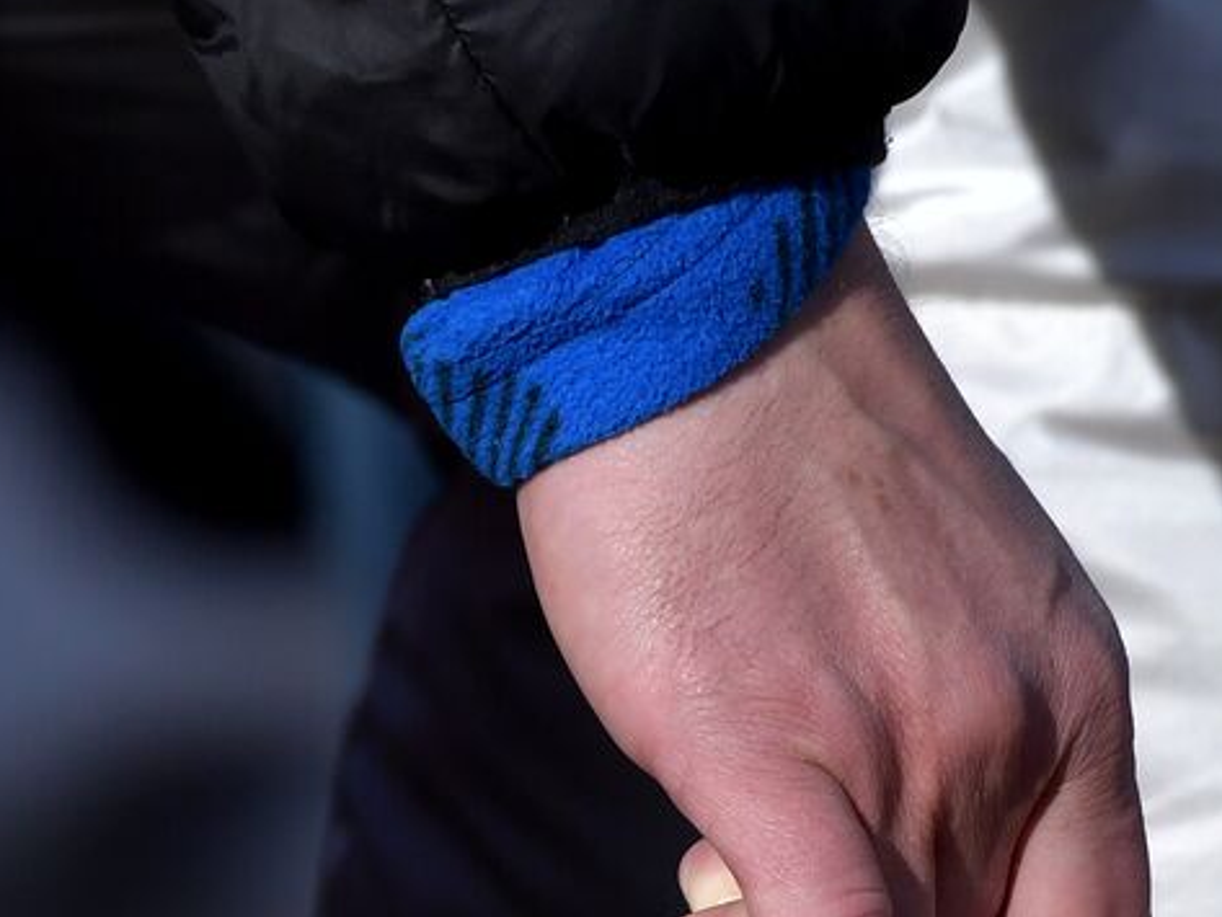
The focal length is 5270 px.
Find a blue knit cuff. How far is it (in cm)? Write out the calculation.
Location: (621, 321)
Edges: (432, 412), (871, 197)
Apparent size = √((871 − 432)² + (412 − 197)²) = 489 px
Actual size ≈ 7.3 cm
Distance from the camera = focal length × actual size ÷ apparent size = 5270 × 7.3 ÷ 489 = 78.7 cm
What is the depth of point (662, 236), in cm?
78.8
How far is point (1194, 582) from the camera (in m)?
1.031
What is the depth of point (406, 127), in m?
0.788
